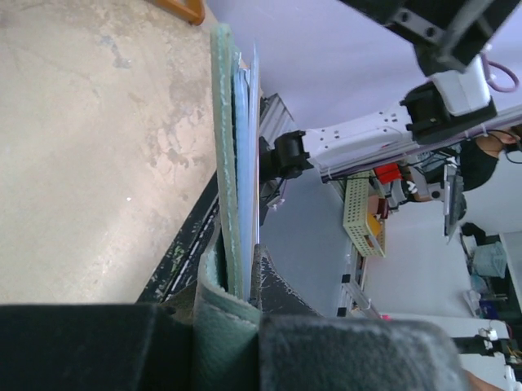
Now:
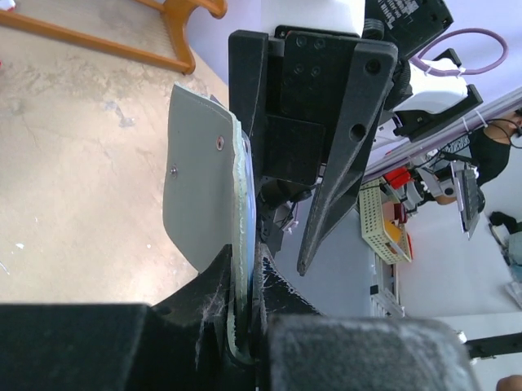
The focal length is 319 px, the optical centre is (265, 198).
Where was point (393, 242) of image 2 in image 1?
[372, 235]
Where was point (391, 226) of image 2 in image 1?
[372, 220]
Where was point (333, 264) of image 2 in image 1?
[312, 247]
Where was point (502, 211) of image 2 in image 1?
[474, 223]
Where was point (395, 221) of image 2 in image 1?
[377, 215]
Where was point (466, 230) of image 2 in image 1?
[446, 235]
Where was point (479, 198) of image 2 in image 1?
[461, 206]
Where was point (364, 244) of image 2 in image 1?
[344, 233]
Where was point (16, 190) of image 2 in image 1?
out of view
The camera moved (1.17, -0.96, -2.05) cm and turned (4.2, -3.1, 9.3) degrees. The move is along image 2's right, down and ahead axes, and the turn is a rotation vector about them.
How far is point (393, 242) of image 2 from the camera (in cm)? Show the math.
Same point in image 1: (372, 235)
Lens distortion: small
Without the rotation = (372, 235) rotated by (-4.2, 3.1, -9.3) degrees = (399, 240)
Parallax in x = 399 − 393 = 6 px, too small to triangulate
Depth by eye ≈ 103.8 cm
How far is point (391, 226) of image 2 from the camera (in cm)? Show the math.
Same point in image 1: (372, 220)
Lens distortion: small
Without the rotation = (372, 220) rotated by (-4.2, 3.1, -9.3) degrees = (396, 225)
Parallax in x = 396 − 391 = 5 px, too small to triangulate
Depth by eye ≈ 107.8 cm
